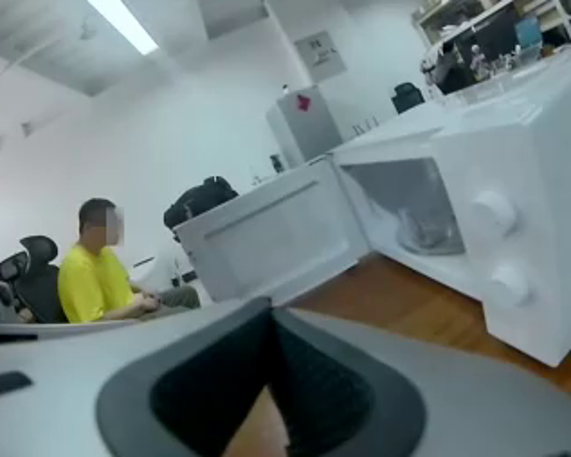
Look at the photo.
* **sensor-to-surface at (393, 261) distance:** 0.56 m.
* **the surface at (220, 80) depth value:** 2.90 m.
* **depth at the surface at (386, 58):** 2.99 m.
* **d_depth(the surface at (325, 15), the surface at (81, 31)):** 1.31 m.
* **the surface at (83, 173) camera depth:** 2.93 m.
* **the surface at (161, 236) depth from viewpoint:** 3.22 m.
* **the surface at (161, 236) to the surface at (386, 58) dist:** 3.70 m.
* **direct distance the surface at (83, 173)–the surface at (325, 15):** 3.76 m.
